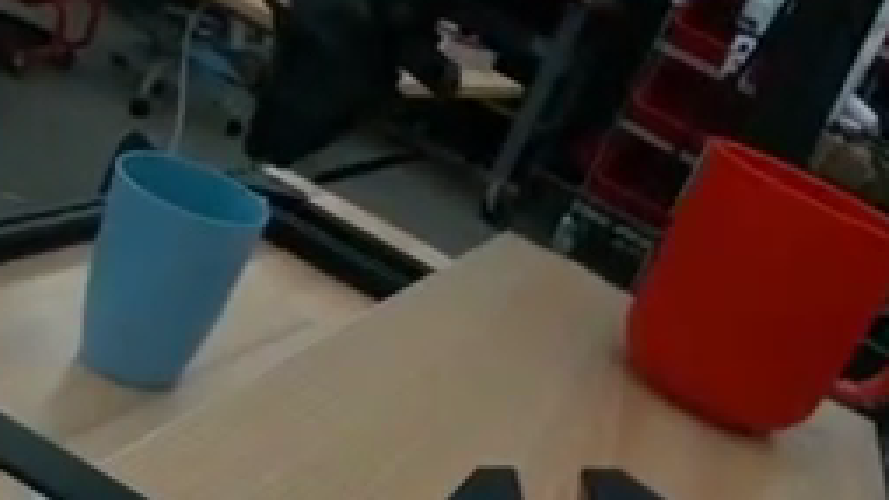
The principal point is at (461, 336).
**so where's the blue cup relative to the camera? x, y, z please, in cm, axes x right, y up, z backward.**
(-13.4, 5.7, -55.4)

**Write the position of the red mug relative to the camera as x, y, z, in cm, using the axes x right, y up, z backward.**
(11.7, 2.7, -40.9)

